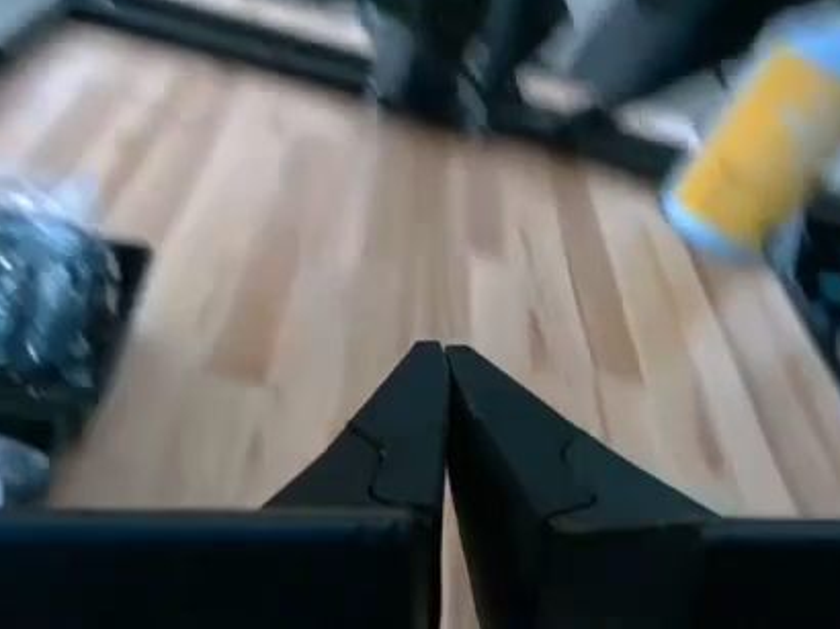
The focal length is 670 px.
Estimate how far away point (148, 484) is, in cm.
33.9
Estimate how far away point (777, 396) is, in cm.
52.1
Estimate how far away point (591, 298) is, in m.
0.553
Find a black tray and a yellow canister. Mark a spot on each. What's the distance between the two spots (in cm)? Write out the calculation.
Black tray: at (42, 416), depth ≈ 29.1 cm
Yellow canister: at (834, 68), depth ≈ 53.6 cm
Gap in the image plane ≈ 56.8 cm
Depth gap = 53.6 − 29.1 = 24.5 cm
Straight-line distance = √(gap in the image plane² + depth gap²) = √(56.8² + 24.5²) = 61.9 cm
